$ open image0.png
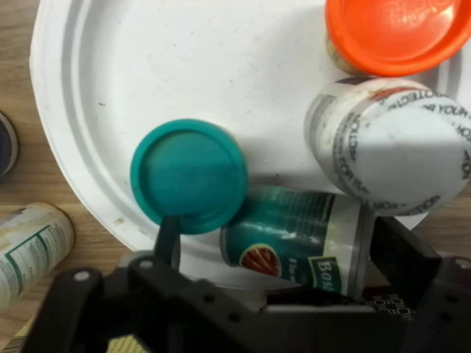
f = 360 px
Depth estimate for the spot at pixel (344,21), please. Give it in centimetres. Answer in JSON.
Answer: {"result_cm": 12.9}
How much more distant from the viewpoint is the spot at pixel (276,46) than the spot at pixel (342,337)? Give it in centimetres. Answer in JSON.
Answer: {"result_cm": 9.6}
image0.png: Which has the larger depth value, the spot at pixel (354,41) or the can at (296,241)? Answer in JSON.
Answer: {"result": "can at (296,241)"}
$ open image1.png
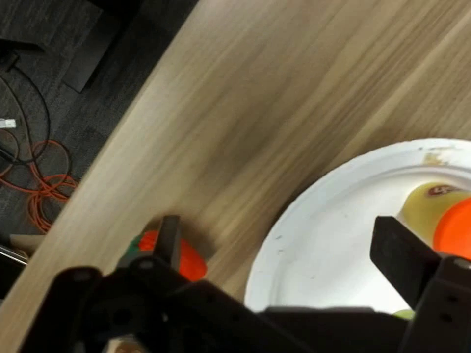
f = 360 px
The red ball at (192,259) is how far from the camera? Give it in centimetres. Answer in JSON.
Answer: {"result_cm": 21.1}
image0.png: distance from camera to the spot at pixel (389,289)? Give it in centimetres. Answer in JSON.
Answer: {"result_cm": 21.1}
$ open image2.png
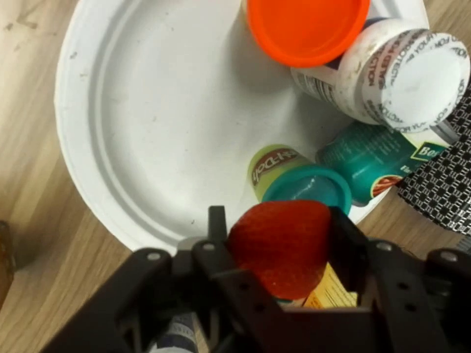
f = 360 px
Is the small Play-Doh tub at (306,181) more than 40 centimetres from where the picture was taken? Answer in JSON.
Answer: {"result": false}
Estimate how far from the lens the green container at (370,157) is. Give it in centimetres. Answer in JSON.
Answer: {"result_cm": 20.4}
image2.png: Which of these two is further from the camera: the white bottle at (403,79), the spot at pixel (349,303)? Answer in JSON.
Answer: {"result": "spot at pixel (349,303)"}
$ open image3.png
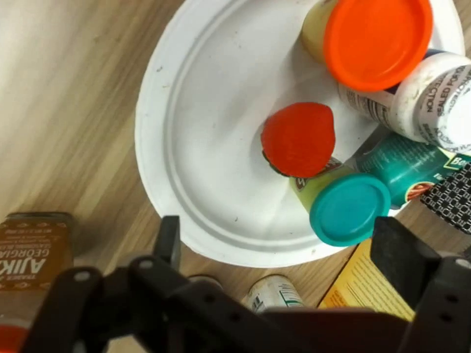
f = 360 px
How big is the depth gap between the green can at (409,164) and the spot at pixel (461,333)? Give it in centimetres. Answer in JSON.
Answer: {"result_cm": 14.7}
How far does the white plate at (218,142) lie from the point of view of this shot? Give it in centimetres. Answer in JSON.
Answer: {"result_cm": 23.6}
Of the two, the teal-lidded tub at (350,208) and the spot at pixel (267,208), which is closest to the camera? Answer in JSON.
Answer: {"result": "teal-lidded tub at (350,208)"}
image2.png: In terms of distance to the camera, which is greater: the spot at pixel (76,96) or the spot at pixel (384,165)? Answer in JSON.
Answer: {"result": "spot at pixel (384,165)"}
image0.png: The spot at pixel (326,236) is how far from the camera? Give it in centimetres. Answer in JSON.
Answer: {"result_cm": 15.2}
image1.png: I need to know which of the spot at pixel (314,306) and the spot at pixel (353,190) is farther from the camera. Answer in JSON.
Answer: {"result": "spot at pixel (314,306)"}
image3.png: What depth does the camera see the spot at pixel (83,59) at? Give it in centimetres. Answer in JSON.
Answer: {"result_cm": 19.4}
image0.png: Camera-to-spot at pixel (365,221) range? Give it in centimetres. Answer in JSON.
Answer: {"result_cm": 15.1}
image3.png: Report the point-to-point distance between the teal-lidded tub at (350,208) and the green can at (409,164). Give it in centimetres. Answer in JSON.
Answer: {"result_cm": 4.7}
